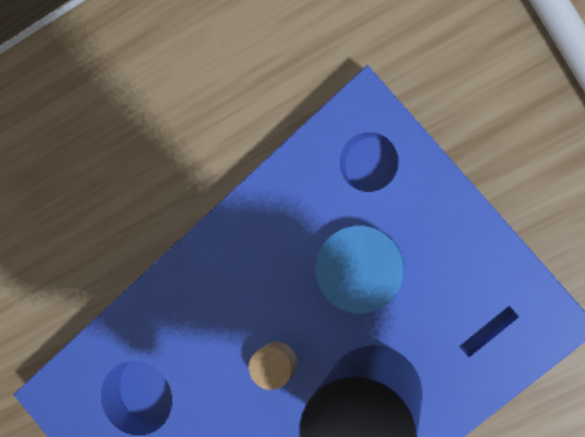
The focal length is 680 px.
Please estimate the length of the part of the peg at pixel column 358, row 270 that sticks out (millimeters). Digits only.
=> 9
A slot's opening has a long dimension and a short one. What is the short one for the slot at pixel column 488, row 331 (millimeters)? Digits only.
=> 5
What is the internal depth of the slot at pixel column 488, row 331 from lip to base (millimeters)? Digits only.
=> 10
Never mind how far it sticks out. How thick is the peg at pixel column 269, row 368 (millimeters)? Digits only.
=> 15
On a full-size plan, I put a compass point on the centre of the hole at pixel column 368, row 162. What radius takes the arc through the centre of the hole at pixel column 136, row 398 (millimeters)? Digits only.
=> 127
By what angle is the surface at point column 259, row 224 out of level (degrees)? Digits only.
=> 0
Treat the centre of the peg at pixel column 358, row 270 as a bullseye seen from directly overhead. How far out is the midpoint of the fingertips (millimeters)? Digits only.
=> 64
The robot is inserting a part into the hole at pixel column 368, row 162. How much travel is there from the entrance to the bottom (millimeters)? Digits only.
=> 14
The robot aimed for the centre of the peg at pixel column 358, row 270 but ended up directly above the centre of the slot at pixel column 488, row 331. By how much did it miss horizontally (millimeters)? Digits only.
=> 50
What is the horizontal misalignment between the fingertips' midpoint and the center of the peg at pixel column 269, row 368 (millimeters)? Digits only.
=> 52
